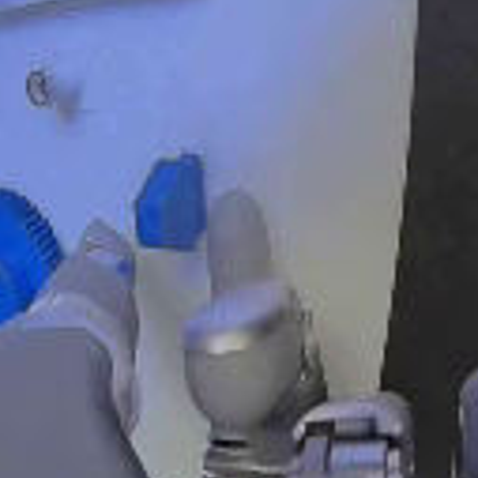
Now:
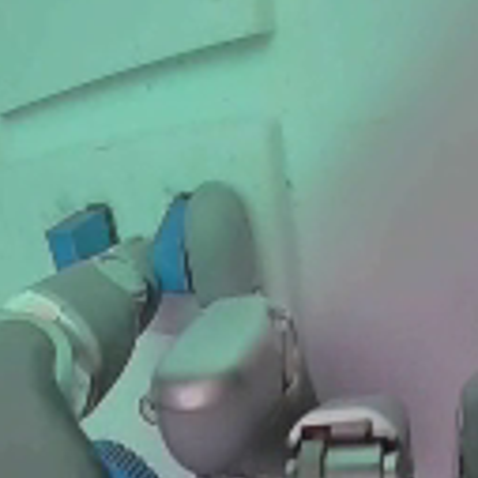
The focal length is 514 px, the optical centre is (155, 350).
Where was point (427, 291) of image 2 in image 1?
out of view
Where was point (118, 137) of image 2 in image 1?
out of view
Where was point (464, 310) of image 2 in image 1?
out of view
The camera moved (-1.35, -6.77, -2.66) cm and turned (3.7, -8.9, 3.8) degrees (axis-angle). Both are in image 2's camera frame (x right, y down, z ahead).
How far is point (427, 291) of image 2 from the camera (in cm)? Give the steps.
Match in image 1: out of view, so can't triangulate
Estimated depth ≈ 12.3 cm
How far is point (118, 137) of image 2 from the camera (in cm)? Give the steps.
Match in image 1: out of view, so can't triangulate
Estimated depth ≈ 15.2 cm
